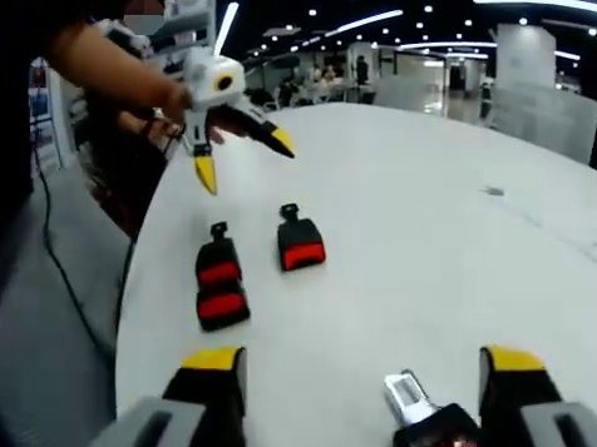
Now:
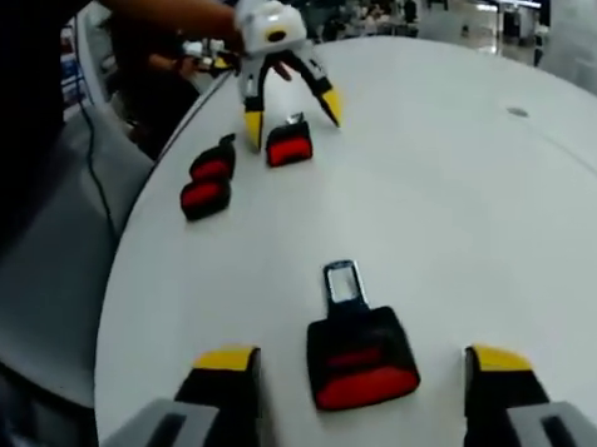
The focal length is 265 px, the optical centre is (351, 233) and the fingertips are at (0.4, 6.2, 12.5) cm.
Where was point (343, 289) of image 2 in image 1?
[406, 397]
